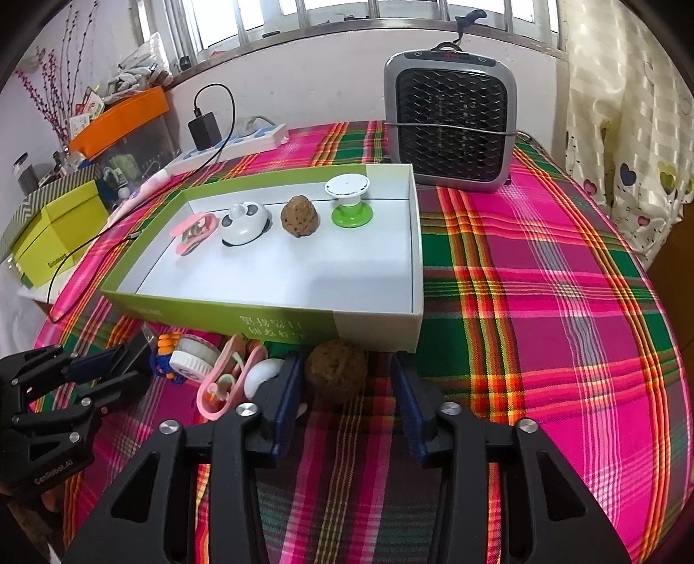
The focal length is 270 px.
[request] The spot at pixel 463,261 — depth?
[reply] approximately 16.6 cm
[request] Next: the spot at pixel 376,343 or the spot at pixel 278,143, which is closer to the camera?
[reply] the spot at pixel 376,343
[request] How much distance separates the camera from the spot at pixel 159,358?
[reply] approximately 12.6 cm
